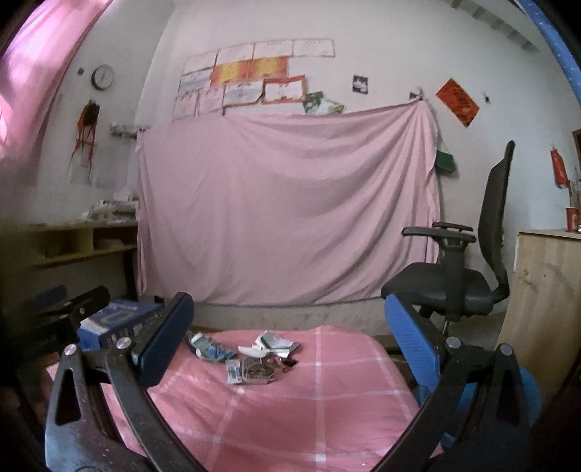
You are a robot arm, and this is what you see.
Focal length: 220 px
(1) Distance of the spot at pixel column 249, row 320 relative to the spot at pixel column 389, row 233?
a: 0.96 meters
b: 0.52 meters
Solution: a
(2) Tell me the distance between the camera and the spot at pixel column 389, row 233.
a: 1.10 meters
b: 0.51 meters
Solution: a
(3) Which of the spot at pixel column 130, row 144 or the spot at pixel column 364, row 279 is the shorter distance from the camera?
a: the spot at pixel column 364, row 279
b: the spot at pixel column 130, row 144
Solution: a
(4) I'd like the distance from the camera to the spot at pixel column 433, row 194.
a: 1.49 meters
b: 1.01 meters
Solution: b
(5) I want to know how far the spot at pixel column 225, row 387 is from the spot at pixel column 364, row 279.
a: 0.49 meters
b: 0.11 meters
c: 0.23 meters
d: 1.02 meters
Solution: d
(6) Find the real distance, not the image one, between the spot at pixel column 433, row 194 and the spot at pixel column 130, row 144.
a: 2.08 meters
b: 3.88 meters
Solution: a
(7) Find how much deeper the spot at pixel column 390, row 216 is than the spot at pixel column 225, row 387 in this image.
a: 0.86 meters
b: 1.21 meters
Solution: a
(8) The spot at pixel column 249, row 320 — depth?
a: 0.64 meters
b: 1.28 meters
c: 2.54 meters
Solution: b
